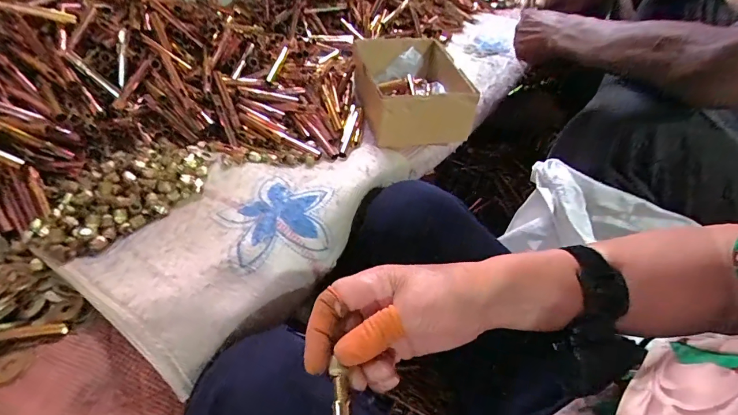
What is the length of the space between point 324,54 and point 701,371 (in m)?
0.632

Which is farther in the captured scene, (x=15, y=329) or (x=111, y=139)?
(x=111, y=139)

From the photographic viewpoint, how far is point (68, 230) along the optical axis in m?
0.378

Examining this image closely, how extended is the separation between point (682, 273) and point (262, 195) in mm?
372

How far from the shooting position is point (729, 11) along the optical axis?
85.0 cm

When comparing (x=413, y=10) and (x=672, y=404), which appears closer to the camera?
(x=672, y=404)

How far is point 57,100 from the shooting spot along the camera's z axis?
16.91 inches

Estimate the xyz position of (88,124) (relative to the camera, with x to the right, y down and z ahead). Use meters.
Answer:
(-0.303, -0.089, 0.428)

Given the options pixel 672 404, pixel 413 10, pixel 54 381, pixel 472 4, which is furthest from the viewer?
pixel 472 4

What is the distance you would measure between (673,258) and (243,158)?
1.410 feet

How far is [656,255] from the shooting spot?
294mm

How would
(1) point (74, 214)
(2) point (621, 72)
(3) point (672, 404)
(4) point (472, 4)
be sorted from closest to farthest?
(3) point (672, 404) → (1) point (74, 214) → (2) point (621, 72) → (4) point (472, 4)

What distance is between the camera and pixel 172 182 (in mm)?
429

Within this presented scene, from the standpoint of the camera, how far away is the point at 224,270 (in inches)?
13.90

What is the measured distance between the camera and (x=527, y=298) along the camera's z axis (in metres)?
0.274

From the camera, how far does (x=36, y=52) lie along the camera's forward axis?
0.451 m

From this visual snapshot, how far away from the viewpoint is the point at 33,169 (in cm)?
39.8

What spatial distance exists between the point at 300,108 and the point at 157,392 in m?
0.362

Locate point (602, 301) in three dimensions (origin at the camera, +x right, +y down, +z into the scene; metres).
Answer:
(0.166, 0.067, 0.282)

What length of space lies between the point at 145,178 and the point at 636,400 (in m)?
0.461

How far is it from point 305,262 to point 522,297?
0.670ft

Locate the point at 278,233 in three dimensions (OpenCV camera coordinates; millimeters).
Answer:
(-88, 25, 386)

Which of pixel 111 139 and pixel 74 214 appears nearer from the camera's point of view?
pixel 74 214
